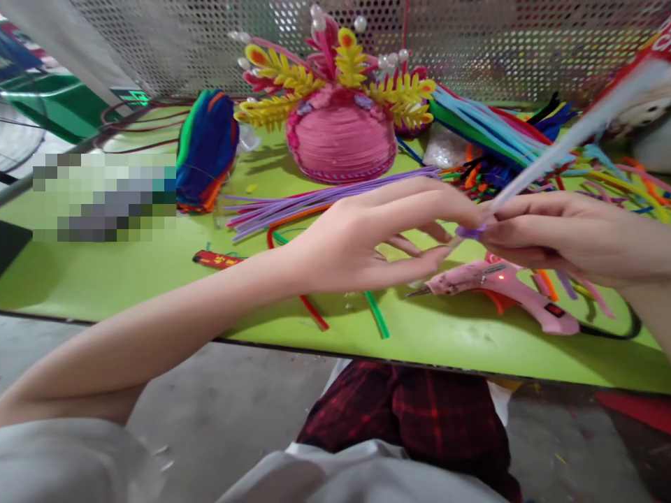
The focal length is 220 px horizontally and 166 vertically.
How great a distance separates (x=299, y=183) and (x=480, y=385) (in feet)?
1.60

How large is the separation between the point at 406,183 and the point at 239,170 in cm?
36.9

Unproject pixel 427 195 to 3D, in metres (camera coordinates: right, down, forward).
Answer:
(0.044, -0.035, 0.098)

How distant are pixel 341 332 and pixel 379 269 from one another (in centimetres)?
12.2

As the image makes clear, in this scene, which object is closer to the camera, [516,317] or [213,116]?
[516,317]

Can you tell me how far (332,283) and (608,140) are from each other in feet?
1.70

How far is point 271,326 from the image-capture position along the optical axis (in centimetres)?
22.9

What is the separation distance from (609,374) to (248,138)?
2.090ft

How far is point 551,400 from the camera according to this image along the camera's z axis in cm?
68.7

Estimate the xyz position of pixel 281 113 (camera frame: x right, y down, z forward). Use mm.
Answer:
(-72, -259, 333)

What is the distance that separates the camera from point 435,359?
18.0cm

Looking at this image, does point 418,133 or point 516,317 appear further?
point 418,133

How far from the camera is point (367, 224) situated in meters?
0.11

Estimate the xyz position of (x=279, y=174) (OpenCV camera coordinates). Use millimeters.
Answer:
(-87, -167, 382)

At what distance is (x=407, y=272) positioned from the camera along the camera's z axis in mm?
126

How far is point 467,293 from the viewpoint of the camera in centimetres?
20.1

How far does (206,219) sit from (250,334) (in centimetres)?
22.6

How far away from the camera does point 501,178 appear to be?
0.24 meters

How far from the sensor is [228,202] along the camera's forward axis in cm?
35.9

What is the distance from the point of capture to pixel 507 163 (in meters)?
0.25
